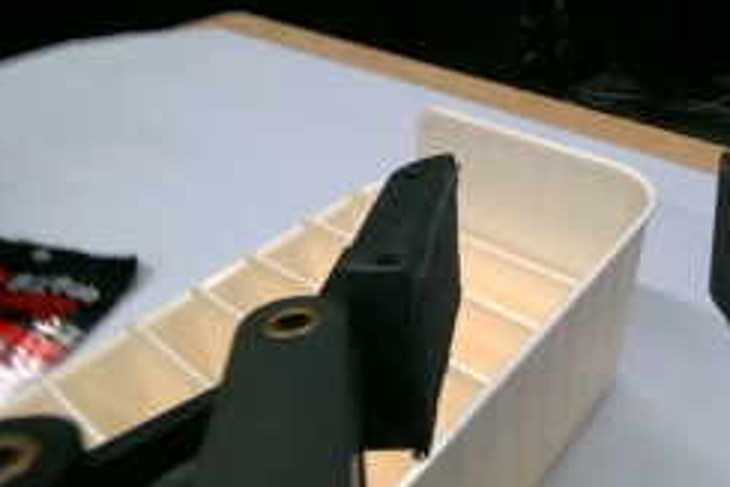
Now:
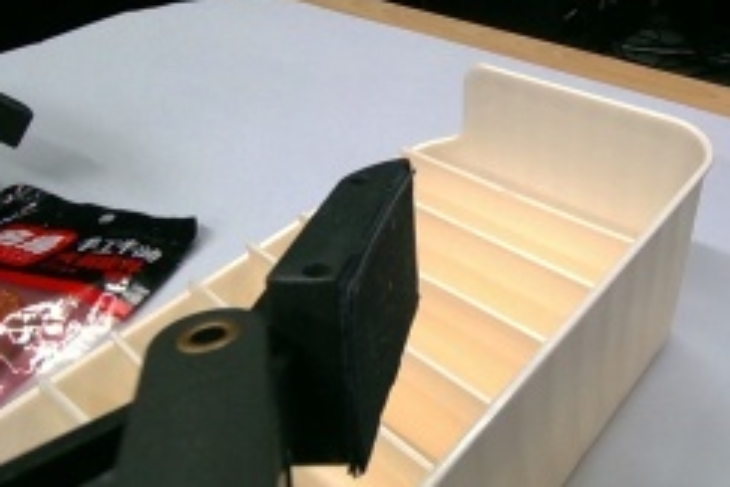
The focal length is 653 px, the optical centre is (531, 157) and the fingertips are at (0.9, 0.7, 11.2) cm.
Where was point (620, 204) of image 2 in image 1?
[566, 248]
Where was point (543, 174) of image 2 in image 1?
[491, 217]
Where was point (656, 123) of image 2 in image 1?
[602, 169]
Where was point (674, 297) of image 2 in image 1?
[618, 340]
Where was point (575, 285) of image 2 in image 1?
[520, 326]
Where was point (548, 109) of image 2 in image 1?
[500, 152]
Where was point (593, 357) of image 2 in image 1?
[538, 397]
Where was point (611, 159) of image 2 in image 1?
[559, 203]
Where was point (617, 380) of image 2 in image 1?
[561, 423]
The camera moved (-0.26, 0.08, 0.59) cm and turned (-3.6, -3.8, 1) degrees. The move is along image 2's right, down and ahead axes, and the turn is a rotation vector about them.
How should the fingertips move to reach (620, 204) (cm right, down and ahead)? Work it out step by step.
Same point in image 1: (566, 248)
Lens distortion: small
With the camera's turn undone = (566, 248) rotated by (3.6, 3.8, -1) degrees = (611, 206)
Parallax in x = 611 - 620 = -9 px, too small to triangulate
Estimated depth ≈ 27.2 cm
Right of the camera = (x - centre x) · depth / focal length = (620 - 531) · 27.2 / 653 = 3.7 cm
Down from the camera = (y - centre y) · depth / focal length = (204 - 157) · 27.2 / 653 = 2.0 cm
Offset = (right, down, depth) - fingertips = (3.7, 2.0, 27.2) - (0.9, 0.7, 11.2) = (2.8, 1.3, 16.0) cm
Between the fingers? no
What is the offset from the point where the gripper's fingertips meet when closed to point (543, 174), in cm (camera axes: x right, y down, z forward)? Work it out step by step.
Same point in image 1: (491, 217)
Lens distortion: small
With the camera's turn undone = (491, 217) rotated by (3.6, 3.8, -1) degrees = (535, 176)
Parallax in x = 535 - 543 = -8 px, too small to triangulate
Estimated depth ≈ 29.0 cm
Right of the camera = (x - centre x) · depth / focal length = (543 - 531) · 29.0 / 653 = 0.5 cm
Down from the camera = (y - centre y) · depth / focal length = (174 - 157) · 29.0 / 653 = 0.8 cm
Offset = (right, down, depth) - fingertips = (0.5, 0.8, 29.0) - (0.9, 0.7, 11.2) = (-0.4, 0.1, 17.8) cm
Between the fingers? no
